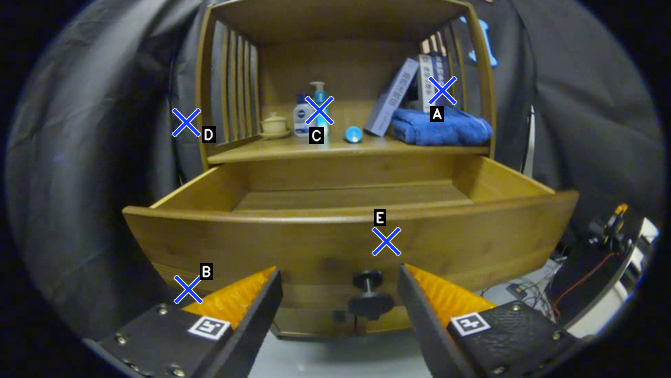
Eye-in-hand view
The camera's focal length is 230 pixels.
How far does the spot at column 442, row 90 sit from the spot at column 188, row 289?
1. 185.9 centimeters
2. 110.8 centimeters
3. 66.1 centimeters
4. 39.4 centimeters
3. 66.1 centimeters
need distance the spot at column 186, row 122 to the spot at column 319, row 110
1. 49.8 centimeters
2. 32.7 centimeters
1. 49.8 centimeters
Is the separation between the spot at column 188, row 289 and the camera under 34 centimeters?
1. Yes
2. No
1. Yes
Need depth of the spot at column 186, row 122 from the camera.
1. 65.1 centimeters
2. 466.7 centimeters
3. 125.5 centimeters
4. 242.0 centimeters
1. 65.1 centimeters
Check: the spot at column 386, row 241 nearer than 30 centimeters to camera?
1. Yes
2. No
1. Yes
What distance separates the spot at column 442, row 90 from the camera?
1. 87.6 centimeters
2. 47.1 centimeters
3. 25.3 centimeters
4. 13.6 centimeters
2. 47.1 centimeters
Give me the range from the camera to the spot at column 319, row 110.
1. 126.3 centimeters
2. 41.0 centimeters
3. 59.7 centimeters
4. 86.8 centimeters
3. 59.7 centimeters
